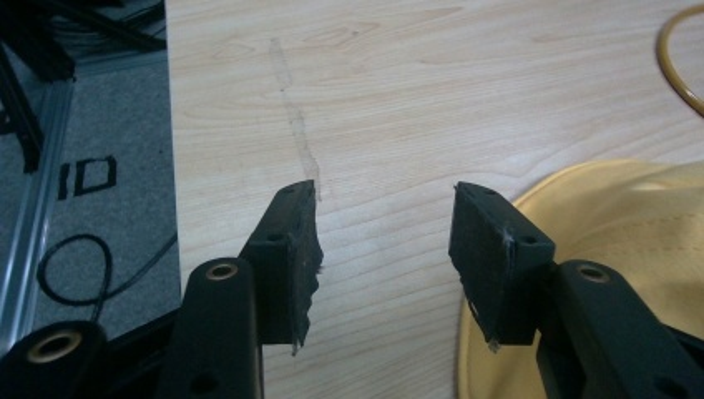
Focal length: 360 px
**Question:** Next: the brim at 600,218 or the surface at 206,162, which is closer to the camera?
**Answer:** the brim at 600,218

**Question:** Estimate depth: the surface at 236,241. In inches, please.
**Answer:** 7.8 inches

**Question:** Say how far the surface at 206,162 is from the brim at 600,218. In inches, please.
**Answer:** 8.2 inches

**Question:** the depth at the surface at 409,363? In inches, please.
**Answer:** 6.6 inches

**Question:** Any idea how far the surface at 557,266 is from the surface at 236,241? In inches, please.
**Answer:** 6.5 inches

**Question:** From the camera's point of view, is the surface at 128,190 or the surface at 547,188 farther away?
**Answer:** the surface at 128,190

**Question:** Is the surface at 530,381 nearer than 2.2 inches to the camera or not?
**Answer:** no

